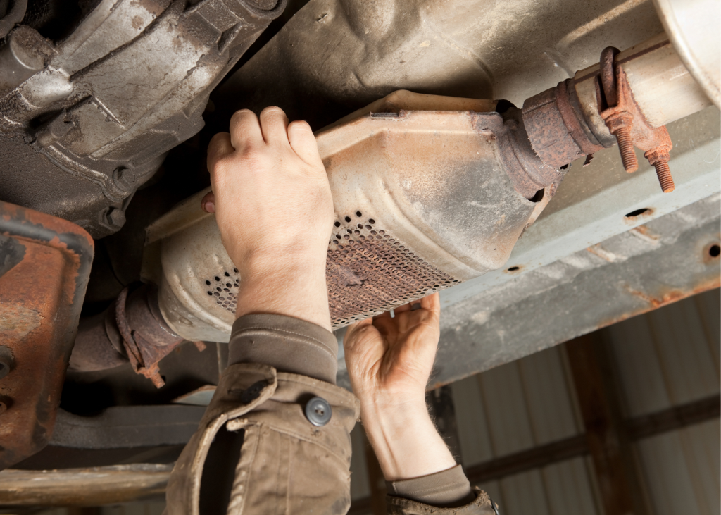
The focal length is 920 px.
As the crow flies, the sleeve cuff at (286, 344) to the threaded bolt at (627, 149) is 13 inches.
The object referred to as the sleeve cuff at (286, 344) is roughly 3 inches long.
